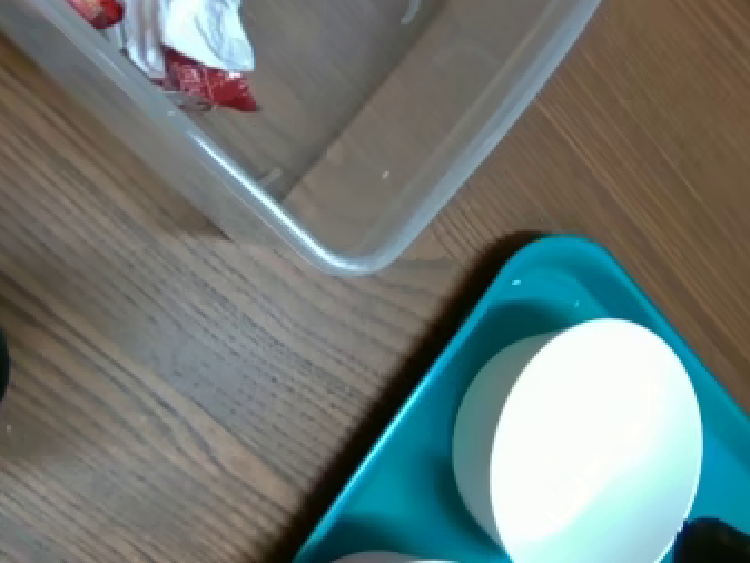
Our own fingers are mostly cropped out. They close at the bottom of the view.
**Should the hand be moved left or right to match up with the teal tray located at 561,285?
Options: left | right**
right

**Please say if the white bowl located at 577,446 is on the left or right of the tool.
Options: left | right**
right

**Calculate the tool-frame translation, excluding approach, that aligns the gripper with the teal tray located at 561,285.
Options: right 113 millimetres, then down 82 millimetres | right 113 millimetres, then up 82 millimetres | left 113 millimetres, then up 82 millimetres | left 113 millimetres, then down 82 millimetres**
right 113 millimetres, then down 82 millimetres

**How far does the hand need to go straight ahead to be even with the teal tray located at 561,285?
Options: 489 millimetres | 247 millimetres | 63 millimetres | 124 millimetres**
247 millimetres

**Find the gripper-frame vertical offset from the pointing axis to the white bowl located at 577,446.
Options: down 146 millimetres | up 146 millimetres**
down 146 millimetres

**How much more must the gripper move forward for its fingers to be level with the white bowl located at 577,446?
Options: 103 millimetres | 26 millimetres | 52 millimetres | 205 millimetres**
205 millimetres

